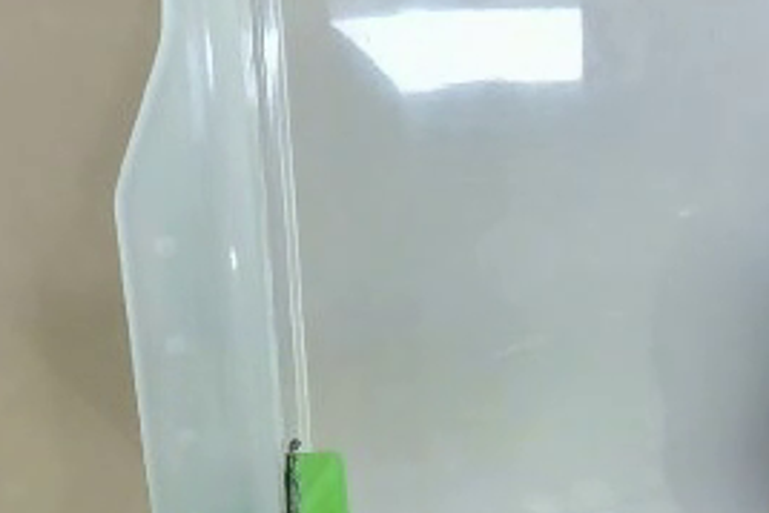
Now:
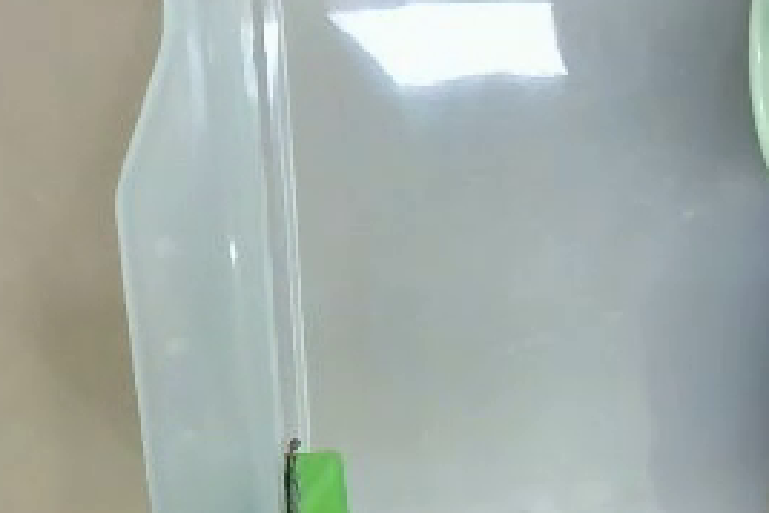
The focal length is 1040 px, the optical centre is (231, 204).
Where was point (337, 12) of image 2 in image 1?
[338, 17]
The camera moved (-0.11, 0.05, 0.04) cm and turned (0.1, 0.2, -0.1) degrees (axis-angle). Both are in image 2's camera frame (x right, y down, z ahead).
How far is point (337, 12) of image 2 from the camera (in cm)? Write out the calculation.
Match in image 1: (338, 17)
Lens distortion: small
Corrected for the turn = (338, 17) rotated by (-0.1, -0.2, 0.1) degrees = (335, 19)
Shift in y = 19 - 12 = 7 px, too small to triangulate
Depth ~ 18.5 cm
